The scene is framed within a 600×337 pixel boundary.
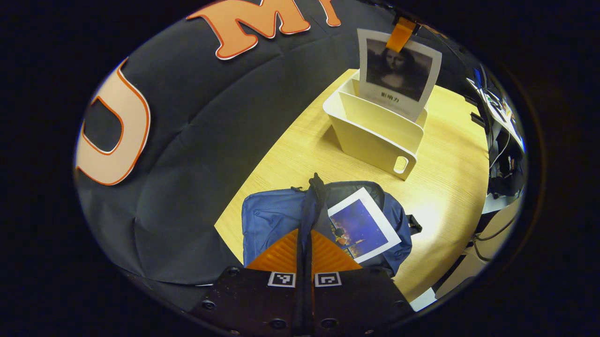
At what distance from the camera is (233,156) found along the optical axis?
44.3 cm

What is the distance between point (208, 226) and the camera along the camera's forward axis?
1.546 ft

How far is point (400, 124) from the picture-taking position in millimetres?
293

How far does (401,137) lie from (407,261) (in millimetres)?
389

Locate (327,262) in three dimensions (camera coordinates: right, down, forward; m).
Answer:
(0.019, 0.070, 0.082)

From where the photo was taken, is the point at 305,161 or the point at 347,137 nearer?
the point at 347,137

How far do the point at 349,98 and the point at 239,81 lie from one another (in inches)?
11.50

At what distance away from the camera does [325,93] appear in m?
0.624

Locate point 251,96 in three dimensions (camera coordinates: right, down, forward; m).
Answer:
(-0.138, -0.241, 0.365)

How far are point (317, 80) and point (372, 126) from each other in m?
0.392

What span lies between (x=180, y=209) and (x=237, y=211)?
0.213 meters

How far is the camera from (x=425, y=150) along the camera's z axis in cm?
34.7

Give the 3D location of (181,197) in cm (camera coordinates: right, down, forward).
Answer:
(-34.9, 9.1, 33.6)

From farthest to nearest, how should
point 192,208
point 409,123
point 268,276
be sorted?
point 192,208, point 409,123, point 268,276

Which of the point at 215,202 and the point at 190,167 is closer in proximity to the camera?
the point at 190,167

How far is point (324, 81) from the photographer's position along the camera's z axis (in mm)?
600

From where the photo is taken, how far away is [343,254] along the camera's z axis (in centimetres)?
9.1

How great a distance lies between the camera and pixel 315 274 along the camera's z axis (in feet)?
0.215

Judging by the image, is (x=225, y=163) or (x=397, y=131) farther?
(x=225, y=163)

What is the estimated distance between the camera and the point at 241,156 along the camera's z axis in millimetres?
472

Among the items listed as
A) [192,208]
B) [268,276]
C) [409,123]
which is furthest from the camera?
[192,208]

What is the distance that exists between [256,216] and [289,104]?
1.507 ft

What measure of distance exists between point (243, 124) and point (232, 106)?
8.0cm
